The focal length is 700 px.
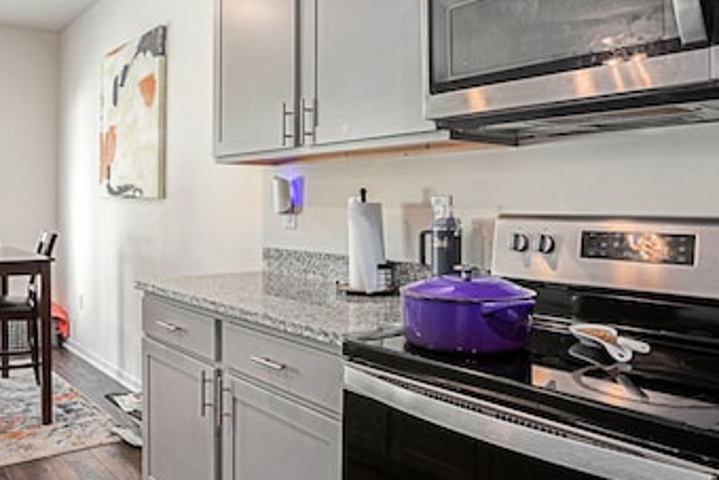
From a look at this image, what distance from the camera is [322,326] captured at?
171cm

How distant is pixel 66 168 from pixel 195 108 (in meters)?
2.38

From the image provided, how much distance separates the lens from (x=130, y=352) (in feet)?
14.2

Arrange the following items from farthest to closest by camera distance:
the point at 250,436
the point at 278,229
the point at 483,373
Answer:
the point at 278,229 > the point at 250,436 > the point at 483,373

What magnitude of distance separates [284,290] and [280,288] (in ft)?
0.20

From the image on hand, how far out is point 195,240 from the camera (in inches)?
144

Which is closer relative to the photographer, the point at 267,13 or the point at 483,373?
the point at 483,373

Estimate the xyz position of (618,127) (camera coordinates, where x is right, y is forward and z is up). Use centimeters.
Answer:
(61, 175, 27)

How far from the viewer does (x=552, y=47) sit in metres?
1.54

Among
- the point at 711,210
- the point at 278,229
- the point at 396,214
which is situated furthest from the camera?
the point at 278,229

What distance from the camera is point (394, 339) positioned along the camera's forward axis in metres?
1.57

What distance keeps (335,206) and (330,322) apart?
0.93m

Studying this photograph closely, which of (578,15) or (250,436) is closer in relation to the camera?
(578,15)

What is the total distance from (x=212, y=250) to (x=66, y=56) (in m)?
2.93

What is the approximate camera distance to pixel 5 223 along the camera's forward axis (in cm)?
538

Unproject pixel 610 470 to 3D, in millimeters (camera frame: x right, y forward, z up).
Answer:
(367, 1095, -342)

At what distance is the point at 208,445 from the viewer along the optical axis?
215cm

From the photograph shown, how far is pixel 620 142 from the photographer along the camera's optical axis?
178 cm

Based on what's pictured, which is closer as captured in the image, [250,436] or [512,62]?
[512,62]

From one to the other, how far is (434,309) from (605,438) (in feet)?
1.43

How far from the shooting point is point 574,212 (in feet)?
6.11

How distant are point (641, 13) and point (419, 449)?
94 cm

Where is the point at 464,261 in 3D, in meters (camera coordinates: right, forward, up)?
(0.30, 2.08, -0.06)
